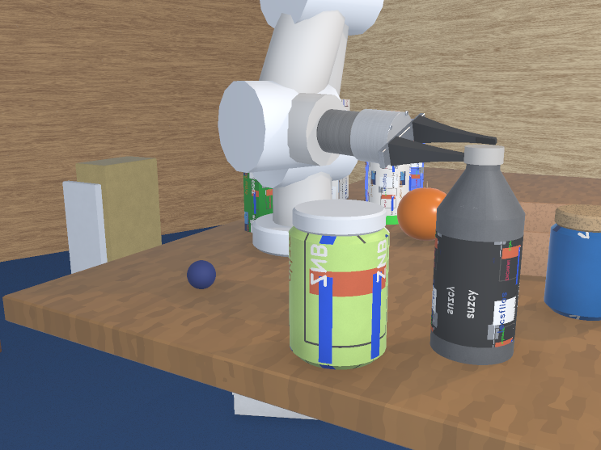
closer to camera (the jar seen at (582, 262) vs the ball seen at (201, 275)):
the jar
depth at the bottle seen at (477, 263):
45 cm
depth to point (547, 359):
48 cm
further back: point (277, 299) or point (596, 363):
point (277, 299)
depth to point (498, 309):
46 cm
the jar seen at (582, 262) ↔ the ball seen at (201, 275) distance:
38 cm
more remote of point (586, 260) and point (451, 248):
point (586, 260)
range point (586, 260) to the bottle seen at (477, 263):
16 cm
